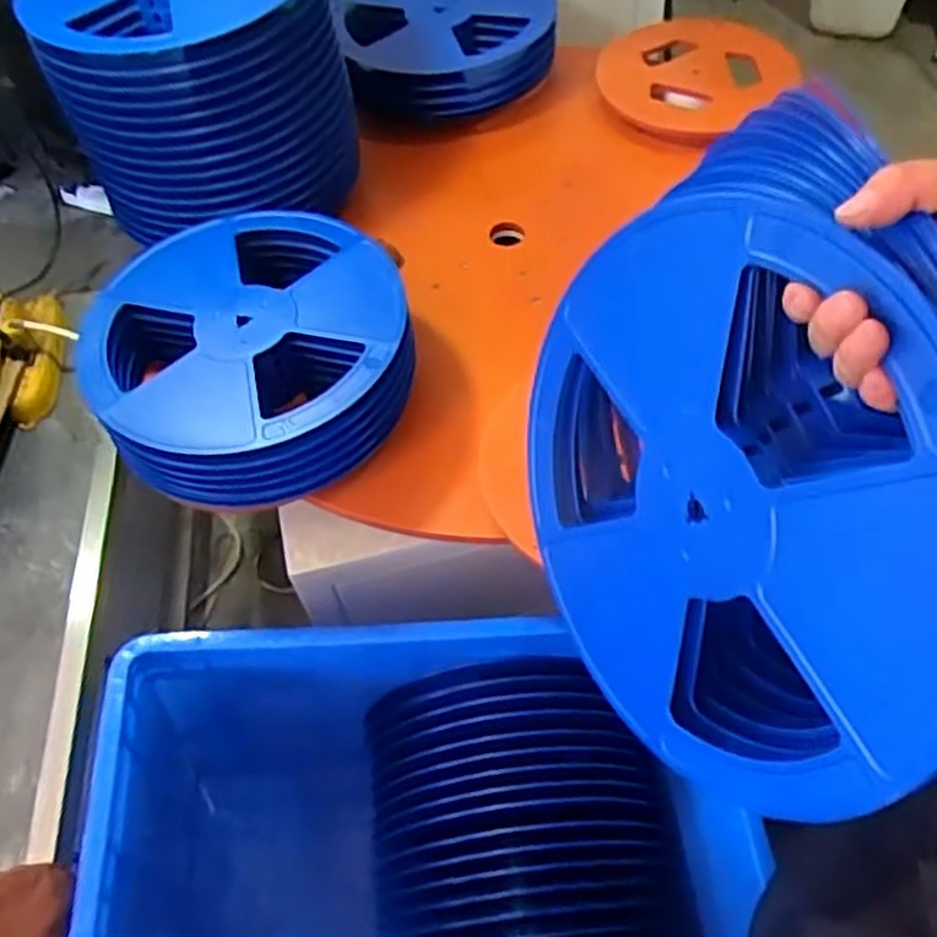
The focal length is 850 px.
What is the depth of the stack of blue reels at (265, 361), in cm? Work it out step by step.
Opposite edges: (74, 361), (415, 361)
Actual size ≈ 35.3 cm
Apparent size = 415 − 74 = 341 px
Depth = focal length × actual size ÷ apparent size = 850 × 35.3 ÷ 341 = 88.0 cm
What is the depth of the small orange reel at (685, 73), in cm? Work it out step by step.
Opposite edges: (595, 81), (800, 81)
Actual size ≈ 28.6 cm
Apparent size = 800 − 595 = 205 px
Depth = focal length × actual size ÷ apparent size = 850 × 28.6 ÷ 205 = 118.6 cm
